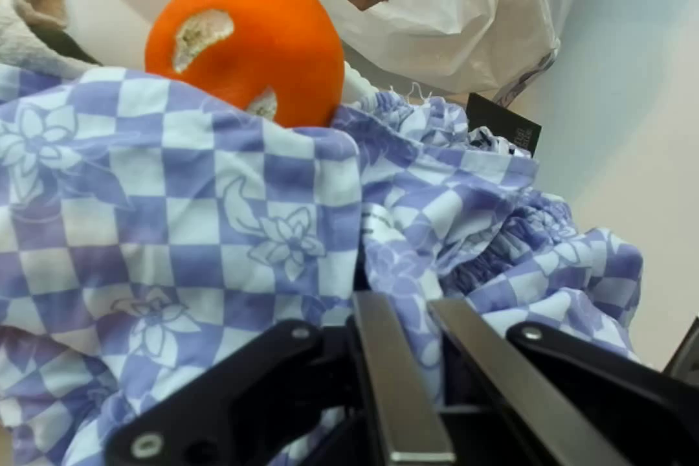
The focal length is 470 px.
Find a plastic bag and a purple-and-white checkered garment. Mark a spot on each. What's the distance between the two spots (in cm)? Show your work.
Plastic bag: pixel (463, 46), depth: about 27.8 cm
Purple-and-white checkered garment: pixel (167, 217), depth: about 13.5 cm
Offset in the image plane: about 17.1 cm
Depth offset = 27.8 - 13.5 = 14.3 cm
Straight-line distance = sqrt(offset in the image plane^2 + depth offset^2) = sqrt(17.1^2 + 14.3^2) = 22.3 cm
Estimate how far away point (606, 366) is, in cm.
9.7
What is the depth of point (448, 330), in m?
0.109
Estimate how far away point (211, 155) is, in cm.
13.9
